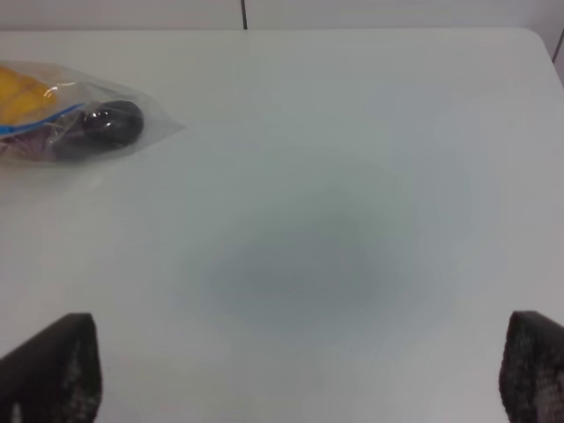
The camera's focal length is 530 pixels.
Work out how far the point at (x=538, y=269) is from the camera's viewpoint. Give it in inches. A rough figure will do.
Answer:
16 in
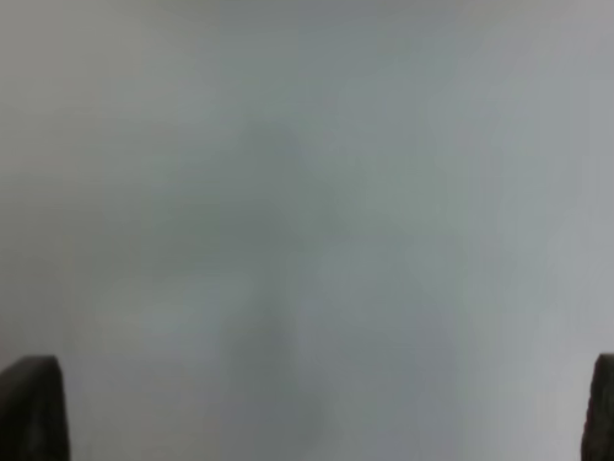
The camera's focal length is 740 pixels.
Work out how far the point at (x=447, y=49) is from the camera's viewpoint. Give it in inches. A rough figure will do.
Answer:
11 in
